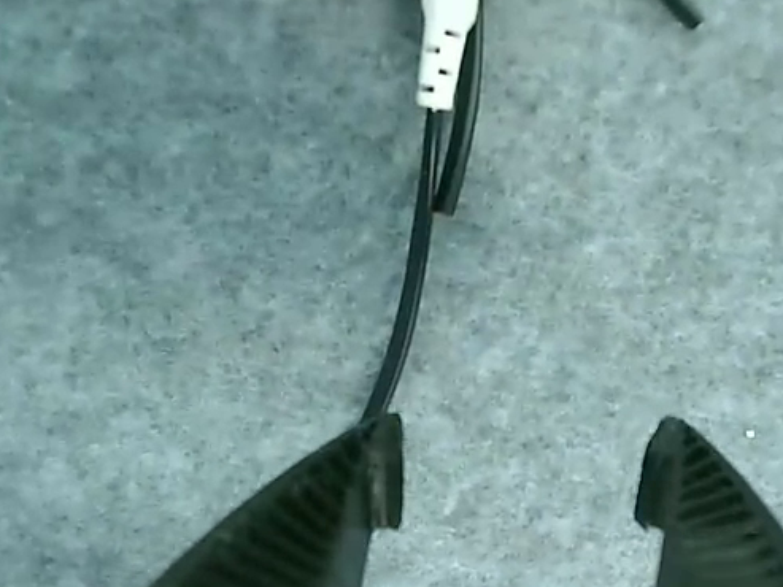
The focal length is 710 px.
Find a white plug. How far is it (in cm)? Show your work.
Pixel: (455, 3)
Edge pixels: (422, 2), (475, 18)
Size in pixels = √((475 - 422)² + (18 - 2)²) = 55 px
Real size ≈ 1.0 cm
Depth = focal length × real size / size in pixels = 710 × 1.0 / 55 = 12.9 cm
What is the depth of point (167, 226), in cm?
15.9
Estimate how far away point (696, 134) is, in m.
0.159
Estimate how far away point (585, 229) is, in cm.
16.2
